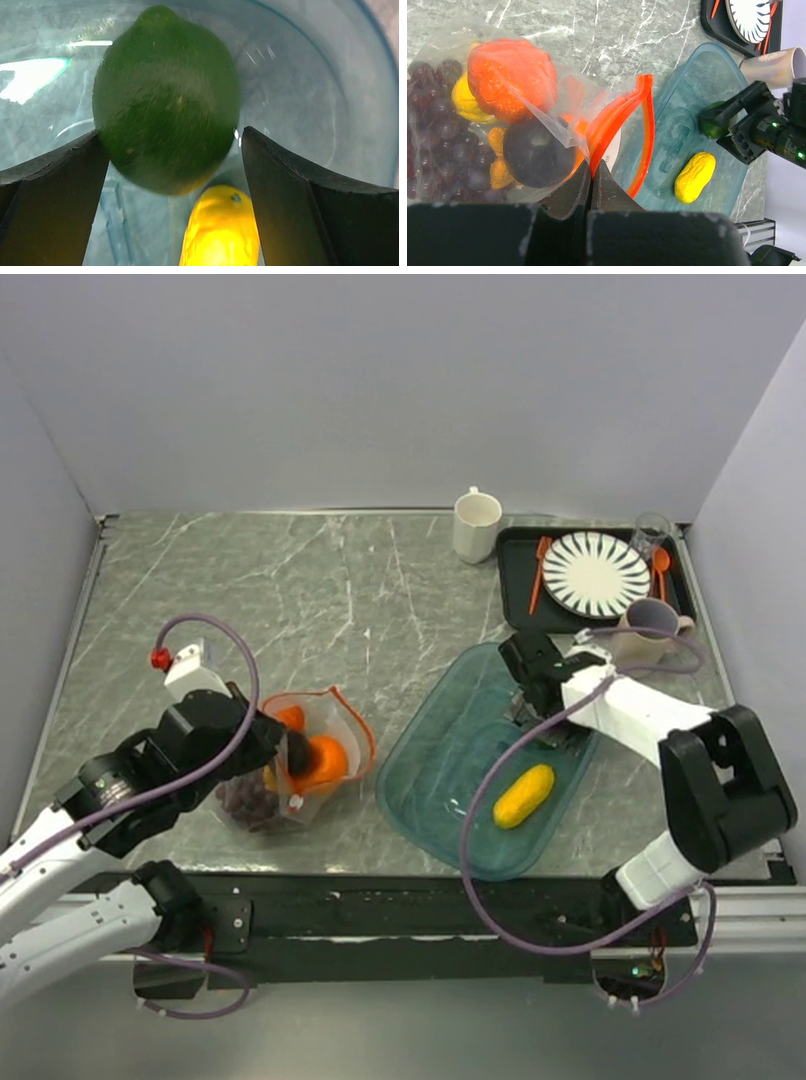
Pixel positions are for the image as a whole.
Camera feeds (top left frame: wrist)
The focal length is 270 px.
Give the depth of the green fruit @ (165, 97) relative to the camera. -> Around 0.108 m.
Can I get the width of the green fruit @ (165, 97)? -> roughly 0.070 m
